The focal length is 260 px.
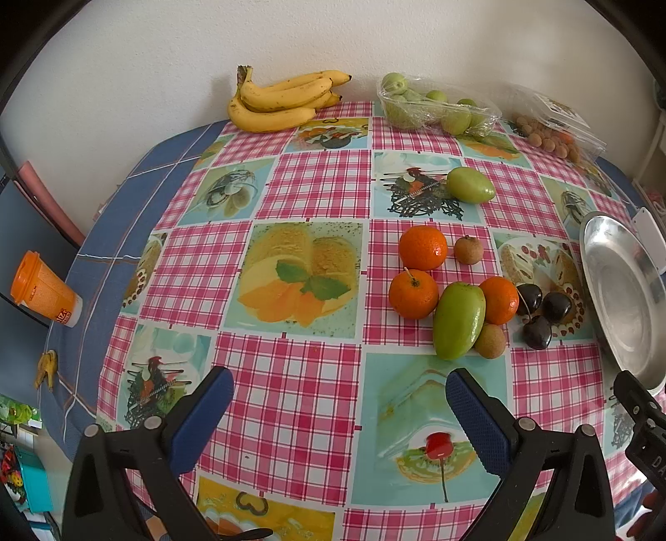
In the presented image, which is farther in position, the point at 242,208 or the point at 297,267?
the point at 242,208

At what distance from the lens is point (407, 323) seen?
19.3cm

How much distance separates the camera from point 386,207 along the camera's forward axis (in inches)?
9.89

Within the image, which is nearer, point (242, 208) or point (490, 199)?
point (490, 199)

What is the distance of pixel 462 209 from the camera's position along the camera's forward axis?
240 millimetres

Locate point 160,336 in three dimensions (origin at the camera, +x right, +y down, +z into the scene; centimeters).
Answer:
(-18.0, 4.5, 21.1)

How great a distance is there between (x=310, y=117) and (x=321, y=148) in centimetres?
9.5

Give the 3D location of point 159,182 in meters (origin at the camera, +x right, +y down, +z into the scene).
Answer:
(-0.332, -0.206, 0.358)

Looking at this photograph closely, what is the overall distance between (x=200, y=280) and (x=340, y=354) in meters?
0.16

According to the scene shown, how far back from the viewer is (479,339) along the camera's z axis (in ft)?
0.54

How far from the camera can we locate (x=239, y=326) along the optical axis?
208 mm

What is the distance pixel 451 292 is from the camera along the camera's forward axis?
0.546ft

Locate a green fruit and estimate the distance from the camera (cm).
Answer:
[458, 319], 15.9 cm

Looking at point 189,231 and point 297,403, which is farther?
point 189,231

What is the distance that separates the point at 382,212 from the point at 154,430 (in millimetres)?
251

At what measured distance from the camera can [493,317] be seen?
0.539ft

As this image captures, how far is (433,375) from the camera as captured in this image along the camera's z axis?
0.17 meters

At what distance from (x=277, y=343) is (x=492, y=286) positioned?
0.17 m

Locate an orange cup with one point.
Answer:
(44, 291)
